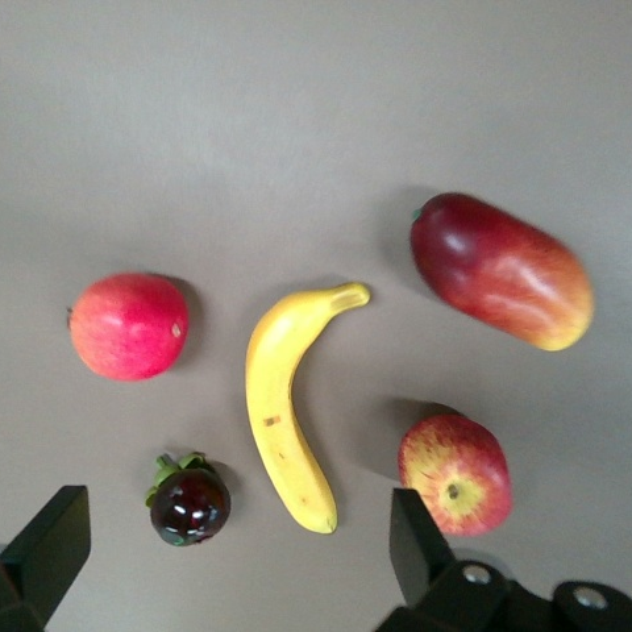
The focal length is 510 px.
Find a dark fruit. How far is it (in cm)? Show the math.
Pixel: (190, 497)
Edge pixels: (186, 457), (190, 544)
Size in pixels = √((190 − 186)² + (544 − 457)²) = 87 px
True size ≈ 6.3 cm
Depth = focal length × true size ÷ size in pixels = 510 × 6.3 ÷ 87 = 36.9 cm
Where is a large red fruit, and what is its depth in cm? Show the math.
Pixel: (494, 266)
Edge pixels: (412, 225), (592, 315)
Size in pixels = √((592 − 412)² + (315 − 225)²) = 201 px
True size ≈ 11.8 cm
Depth = focal length × true size ÷ size in pixels = 510 × 11.8 ÷ 201 = 29.9 cm
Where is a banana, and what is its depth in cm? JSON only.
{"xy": [295, 321], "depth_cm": 33.4}
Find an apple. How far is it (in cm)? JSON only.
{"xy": [453, 461], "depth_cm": 31.1}
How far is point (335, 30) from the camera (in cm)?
32.1
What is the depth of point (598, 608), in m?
0.093
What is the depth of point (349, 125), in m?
0.332
